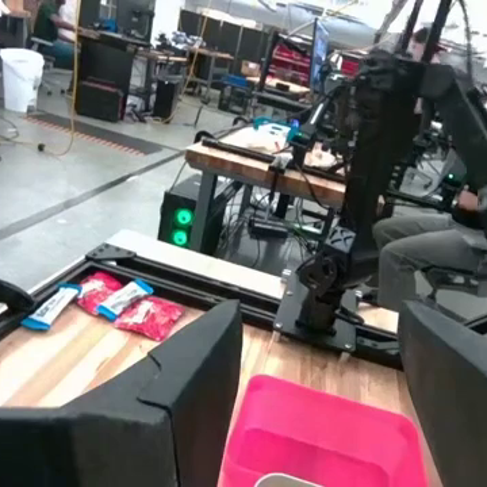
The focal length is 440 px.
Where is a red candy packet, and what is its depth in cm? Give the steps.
Location: (152, 315)
Edge pixels: (126, 309), (174, 324)
Apparent span = sqrt((174 - 126)^2 + (324 - 309)^2) = 50 px
Actual span: about 7.2 cm
Depth = focal length * actual span / apparent span = 440 * 7.2 / 50 = 63.4 cm
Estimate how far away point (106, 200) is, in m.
3.183
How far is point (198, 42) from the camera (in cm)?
494.3
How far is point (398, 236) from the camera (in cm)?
212.3
